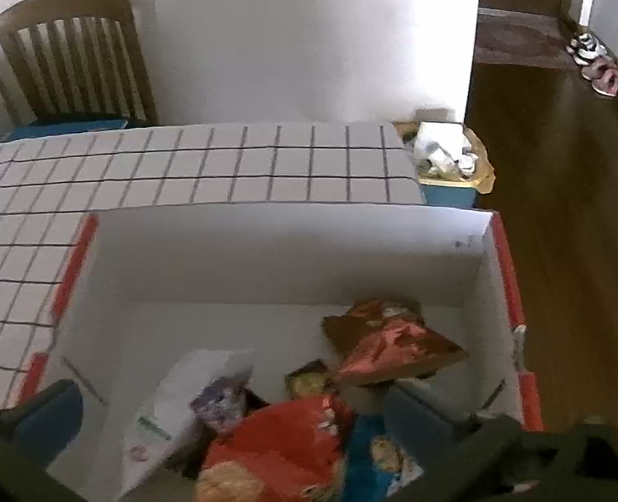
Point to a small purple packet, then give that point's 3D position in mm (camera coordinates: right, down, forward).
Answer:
[222,403], at (-52, 94, 289)

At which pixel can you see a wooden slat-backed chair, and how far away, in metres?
(79, 54), 1.087 metres

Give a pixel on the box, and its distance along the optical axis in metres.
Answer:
[286,245], 0.342 metres

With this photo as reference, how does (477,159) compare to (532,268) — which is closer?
(477,159)

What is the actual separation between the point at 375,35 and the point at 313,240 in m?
0.933

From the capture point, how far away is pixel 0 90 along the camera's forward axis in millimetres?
1150

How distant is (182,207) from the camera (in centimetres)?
32.0

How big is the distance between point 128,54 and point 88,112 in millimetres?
295

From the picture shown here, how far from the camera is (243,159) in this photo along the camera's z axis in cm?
51.7

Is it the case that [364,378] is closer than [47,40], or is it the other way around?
[364,378]

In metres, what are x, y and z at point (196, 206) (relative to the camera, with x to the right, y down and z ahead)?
(-0.074, -0.030, 0.319)

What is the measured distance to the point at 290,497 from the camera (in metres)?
0.219

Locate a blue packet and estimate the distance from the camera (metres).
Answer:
[379,466], 0.273 metres

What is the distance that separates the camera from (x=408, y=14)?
1.051m

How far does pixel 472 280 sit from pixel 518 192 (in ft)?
4.502

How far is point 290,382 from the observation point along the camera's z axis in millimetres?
323

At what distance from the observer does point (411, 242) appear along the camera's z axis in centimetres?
33.2

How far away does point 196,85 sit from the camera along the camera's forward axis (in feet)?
3.984

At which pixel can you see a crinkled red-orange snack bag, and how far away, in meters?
[280, 466], 0.228 meters

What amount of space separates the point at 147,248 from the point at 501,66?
224.6 cm

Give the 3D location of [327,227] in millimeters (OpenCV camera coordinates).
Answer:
(12, -16, 329)

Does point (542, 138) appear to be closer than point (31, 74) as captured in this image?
No
